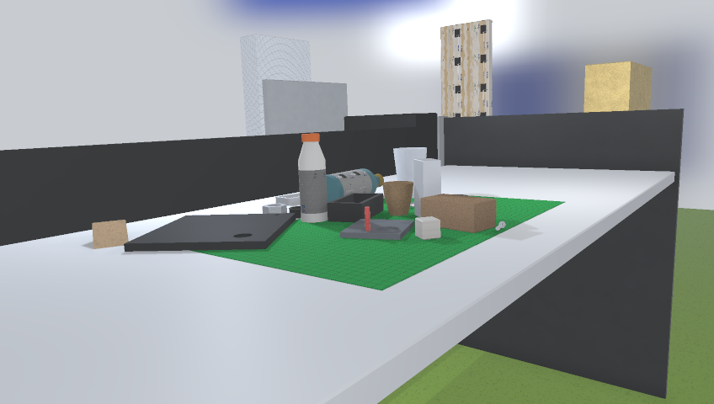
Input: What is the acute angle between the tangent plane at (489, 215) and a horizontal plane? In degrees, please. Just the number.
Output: 90
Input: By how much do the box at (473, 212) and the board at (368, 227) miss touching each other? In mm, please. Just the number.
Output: 11
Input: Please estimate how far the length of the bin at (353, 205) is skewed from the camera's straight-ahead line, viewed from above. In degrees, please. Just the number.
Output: 20
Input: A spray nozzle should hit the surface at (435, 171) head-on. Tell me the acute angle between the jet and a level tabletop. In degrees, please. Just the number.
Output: 0
